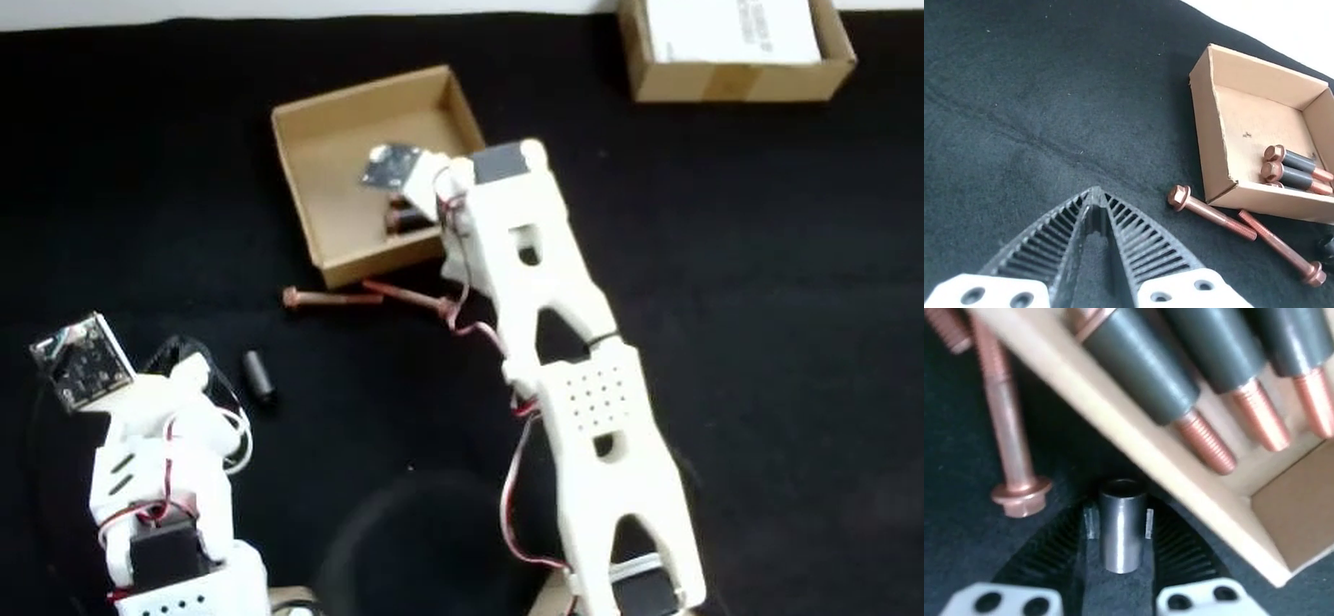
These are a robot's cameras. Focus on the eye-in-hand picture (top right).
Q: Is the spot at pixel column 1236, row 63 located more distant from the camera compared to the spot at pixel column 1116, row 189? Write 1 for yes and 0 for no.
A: 1
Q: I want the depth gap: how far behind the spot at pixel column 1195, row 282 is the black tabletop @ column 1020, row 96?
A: Around 14.8 centimeters, I think.
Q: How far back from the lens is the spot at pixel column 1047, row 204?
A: 18.6 centimeters or so.
